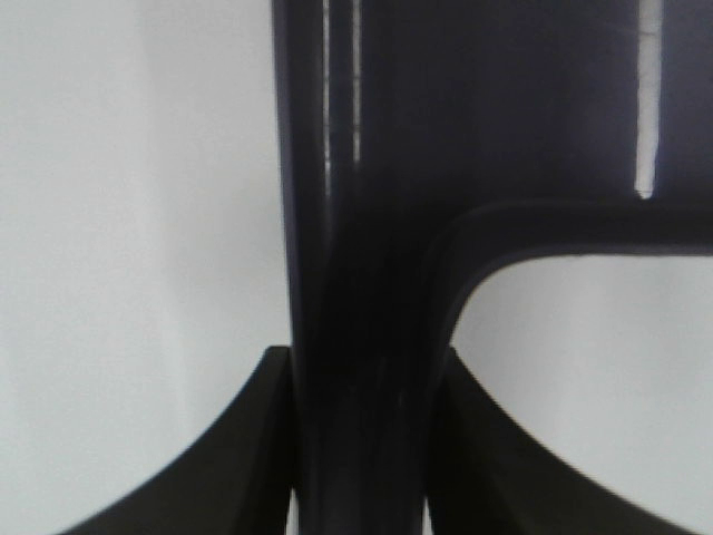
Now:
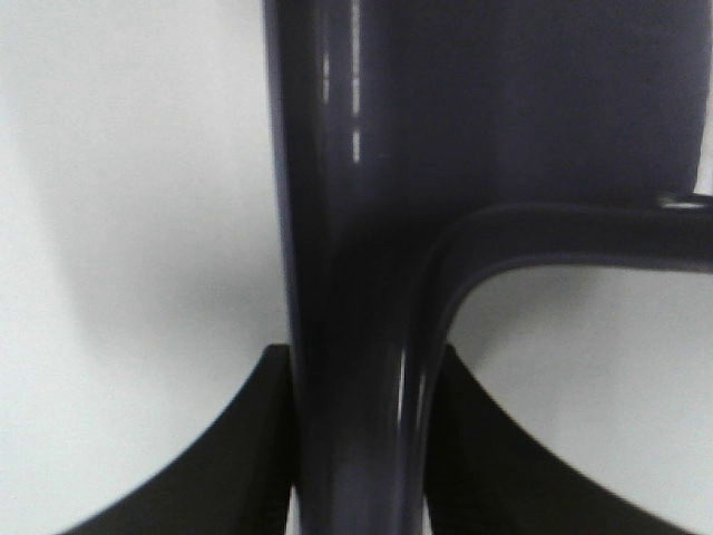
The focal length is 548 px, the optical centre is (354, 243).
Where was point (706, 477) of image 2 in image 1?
[611, 394]
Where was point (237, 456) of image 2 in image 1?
on the gripper
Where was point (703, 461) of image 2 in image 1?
[608, 382]
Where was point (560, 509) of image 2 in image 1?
on the gripper
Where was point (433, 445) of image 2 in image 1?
on the gripper
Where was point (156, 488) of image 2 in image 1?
on the gripper
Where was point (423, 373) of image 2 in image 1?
on the gripper
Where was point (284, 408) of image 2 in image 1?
on the gripper
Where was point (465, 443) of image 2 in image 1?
on the gripper
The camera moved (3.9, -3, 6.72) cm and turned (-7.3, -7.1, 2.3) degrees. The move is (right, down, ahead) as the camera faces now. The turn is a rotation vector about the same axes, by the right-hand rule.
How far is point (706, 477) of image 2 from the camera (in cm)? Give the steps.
Match in image 1: (611, 394)
Lens distortion: small
With the camera's turn undone = (611, 394) rotated by (7.3, 7.1, -2.3) degrees = (696, 317)
Disparity in y = 317 - 477 = -160 px
Pixels from centre = 317 - 243 = 74 px
Depth = (focal length * move down - pixels from centre * move ahead) / disparity = (548 * (-3) - 74 * 6.72) / (-160) = (-1644 - 497.28) / (-160) = -2141.28 / (-160) = 13.4 cm
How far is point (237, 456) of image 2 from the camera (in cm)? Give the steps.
Match in image 1: it moves with the camera, so can't triangulate
Depth ~ 7.7 cm
